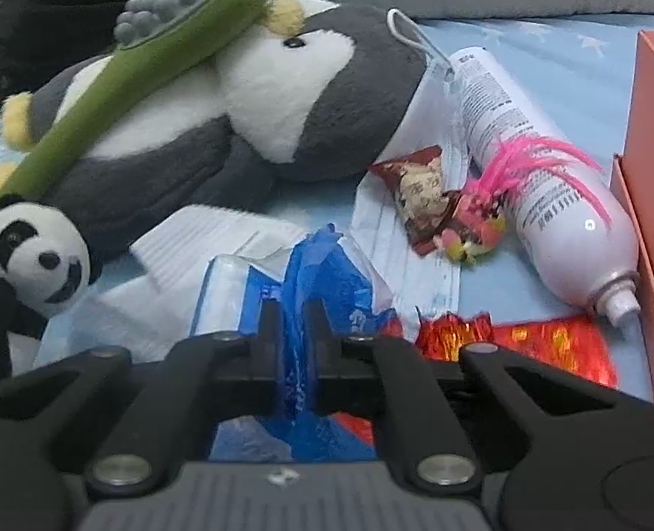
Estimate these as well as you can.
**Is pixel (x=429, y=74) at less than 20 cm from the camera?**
no

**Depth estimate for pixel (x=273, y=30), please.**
around 32.8 cm

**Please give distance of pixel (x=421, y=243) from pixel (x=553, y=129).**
around 10.6 cm

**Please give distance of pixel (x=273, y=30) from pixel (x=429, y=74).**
around 10.5 cm

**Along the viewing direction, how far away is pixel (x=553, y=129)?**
around 30.6 cm

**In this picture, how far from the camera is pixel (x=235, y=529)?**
around 4.9 cm

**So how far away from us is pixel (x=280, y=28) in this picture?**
around 32.8 cm

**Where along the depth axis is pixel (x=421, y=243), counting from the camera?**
around 32.9 cm

